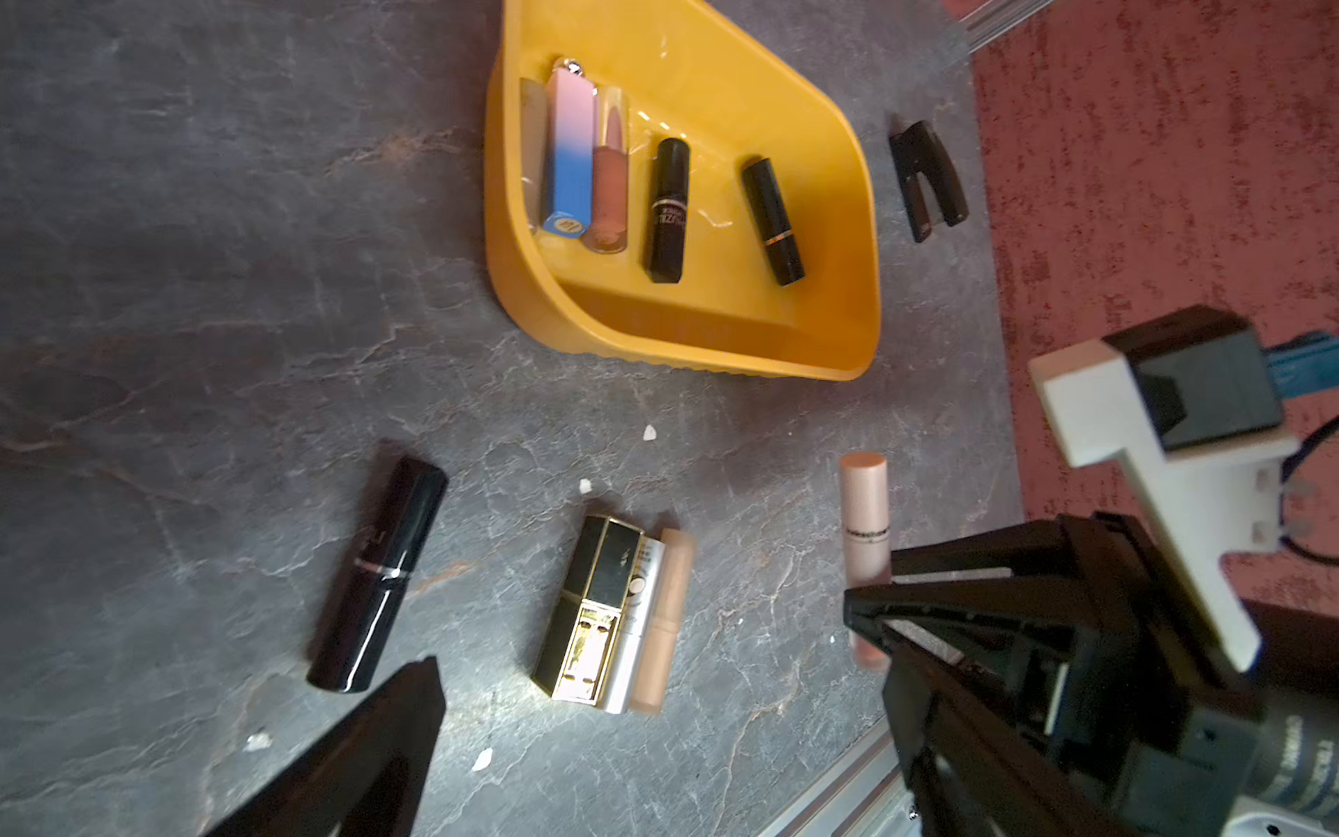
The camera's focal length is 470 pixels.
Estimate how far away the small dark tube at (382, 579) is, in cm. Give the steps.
Physical size: about 1.9 cm
Edge pixels: (353, 567), (406, 589)
Apparent size = sqrt((406 - 353)^2 + (589 - 567)^2) = 57 px
Distance from the camera = focal length * physical size / apparent size = 470 * 1.9 / 57 = 15.7 cm
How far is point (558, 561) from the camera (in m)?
0.23
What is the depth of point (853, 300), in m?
0.32
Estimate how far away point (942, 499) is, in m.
0.49
